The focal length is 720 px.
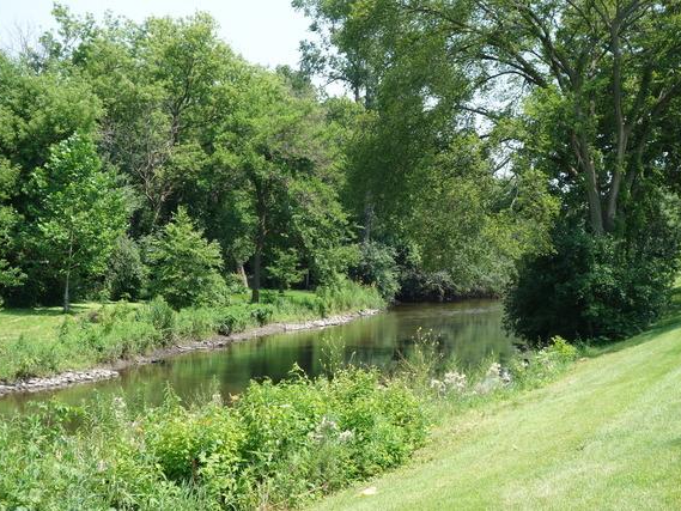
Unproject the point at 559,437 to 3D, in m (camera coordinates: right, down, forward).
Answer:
(2.66, 2.21, 8.77)

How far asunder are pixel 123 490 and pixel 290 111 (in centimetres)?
3810

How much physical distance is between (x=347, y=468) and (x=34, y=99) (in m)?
33.5

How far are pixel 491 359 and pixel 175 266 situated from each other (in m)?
20.8

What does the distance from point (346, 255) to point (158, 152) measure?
13.1 m

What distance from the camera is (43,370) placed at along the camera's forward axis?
2367cm

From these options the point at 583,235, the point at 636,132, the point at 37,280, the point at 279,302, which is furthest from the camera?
the point at 279,302

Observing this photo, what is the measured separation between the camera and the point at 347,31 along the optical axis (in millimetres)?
23905

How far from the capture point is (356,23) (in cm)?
2325

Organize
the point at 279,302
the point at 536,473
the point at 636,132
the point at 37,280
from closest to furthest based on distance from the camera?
the point at 536,473, the point at 636,132, the point at 37,280, the point at 279,302

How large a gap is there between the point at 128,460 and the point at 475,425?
5623 mm

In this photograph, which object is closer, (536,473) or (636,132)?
(536,473)

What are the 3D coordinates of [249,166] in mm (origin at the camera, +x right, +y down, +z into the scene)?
(-5407, -5265, 43010)

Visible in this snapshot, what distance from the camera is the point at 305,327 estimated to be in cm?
4070

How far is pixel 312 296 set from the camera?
47171 millimetres

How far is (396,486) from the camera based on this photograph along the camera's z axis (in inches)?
328

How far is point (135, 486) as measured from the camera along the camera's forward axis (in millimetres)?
7637

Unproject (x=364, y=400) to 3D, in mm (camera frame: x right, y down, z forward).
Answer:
(339, 2052, 10240)

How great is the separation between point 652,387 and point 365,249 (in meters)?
43.7

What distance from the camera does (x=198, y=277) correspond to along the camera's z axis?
3593 cm

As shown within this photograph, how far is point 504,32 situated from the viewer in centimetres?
2357

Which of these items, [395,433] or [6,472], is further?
[395,433]

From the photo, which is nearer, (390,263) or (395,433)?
(395,433)
